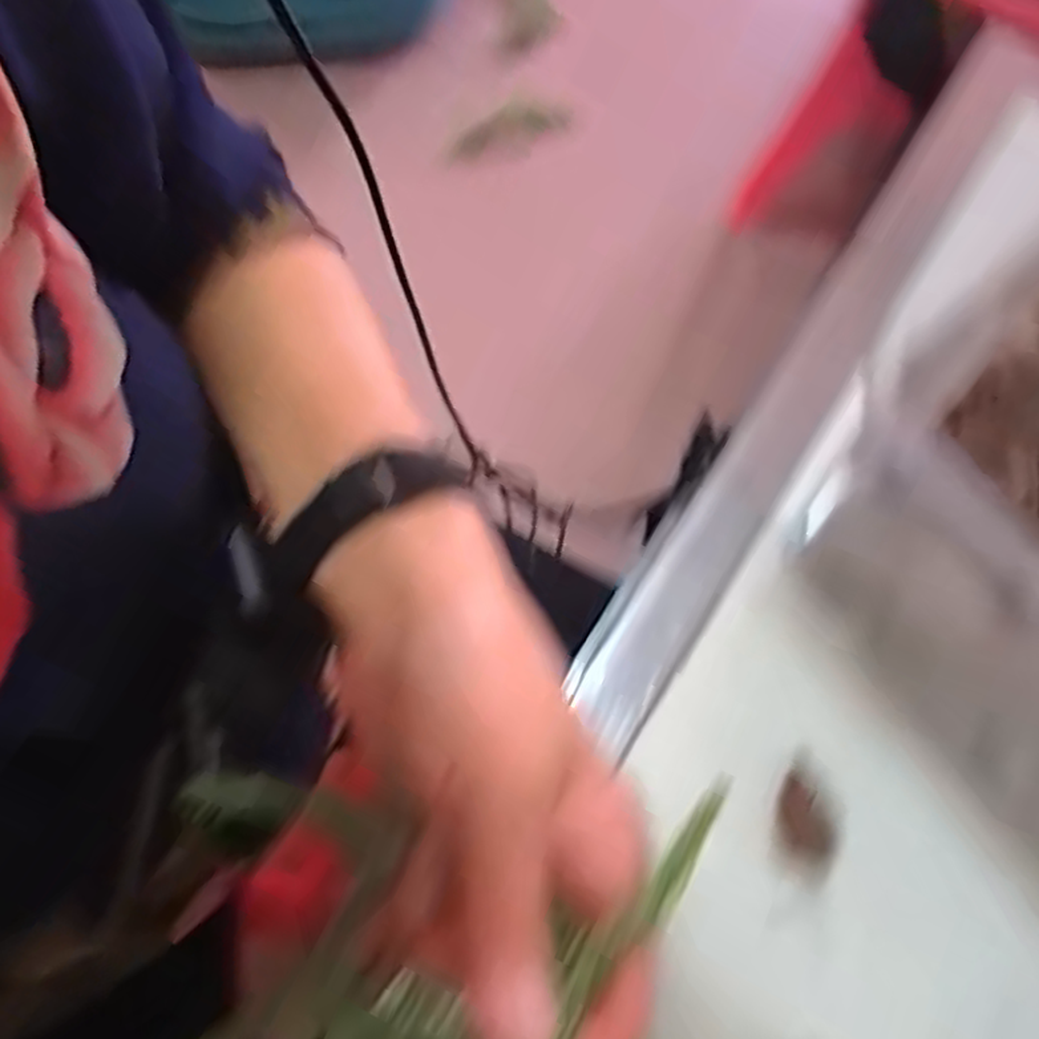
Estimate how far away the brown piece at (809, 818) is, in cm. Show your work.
Edges: (806, 755), (806, 881)
Physical span ~ 4.8 cm
Apparent span = 881 - 755 = 126 px
Focal length ~ 830 px
Distance from the camera = focal length * physical span / apparent span = 830 * 4.8 / 126 = 31.6 cm
